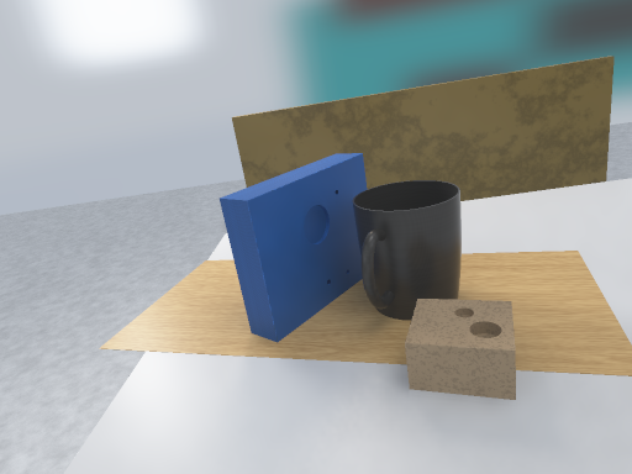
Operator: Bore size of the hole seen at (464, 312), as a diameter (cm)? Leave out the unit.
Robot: 1.3
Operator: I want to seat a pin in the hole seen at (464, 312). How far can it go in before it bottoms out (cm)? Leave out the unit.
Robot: 0.6
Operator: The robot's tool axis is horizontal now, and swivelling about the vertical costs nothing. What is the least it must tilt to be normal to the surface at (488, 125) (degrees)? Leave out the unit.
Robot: 0
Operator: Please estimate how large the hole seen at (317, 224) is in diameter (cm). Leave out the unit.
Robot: 3.7
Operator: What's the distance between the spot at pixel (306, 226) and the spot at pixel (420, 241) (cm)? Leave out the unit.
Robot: 10.7
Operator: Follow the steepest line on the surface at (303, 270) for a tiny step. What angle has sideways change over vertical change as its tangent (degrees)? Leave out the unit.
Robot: 0
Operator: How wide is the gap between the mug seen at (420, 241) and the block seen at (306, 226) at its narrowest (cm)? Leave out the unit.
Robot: 2.4
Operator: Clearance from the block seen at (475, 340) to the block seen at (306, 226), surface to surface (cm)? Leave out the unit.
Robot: 10.7
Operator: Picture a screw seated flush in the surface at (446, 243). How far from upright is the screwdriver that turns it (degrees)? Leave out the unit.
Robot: 88
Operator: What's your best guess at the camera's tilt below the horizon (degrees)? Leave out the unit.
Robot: 20
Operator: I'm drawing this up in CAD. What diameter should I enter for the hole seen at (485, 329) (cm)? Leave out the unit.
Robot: 2.0
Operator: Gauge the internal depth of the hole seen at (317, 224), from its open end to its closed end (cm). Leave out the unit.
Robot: 0.4
